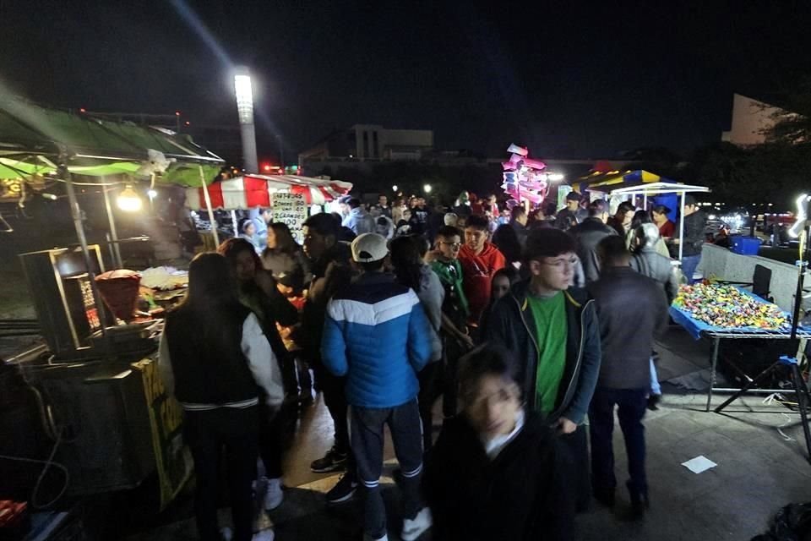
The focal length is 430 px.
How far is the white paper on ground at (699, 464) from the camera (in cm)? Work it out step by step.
Edge pixels: (681, 463), (716, 465)
Real size ~ 31.8 cm
Apparent size = sqrt((716 - 681)**2 + (465 - 463)**2) = 35 px
Depth = focal length * real size / apparent size = 430 * 31.8 / 35 = 390.7 cm
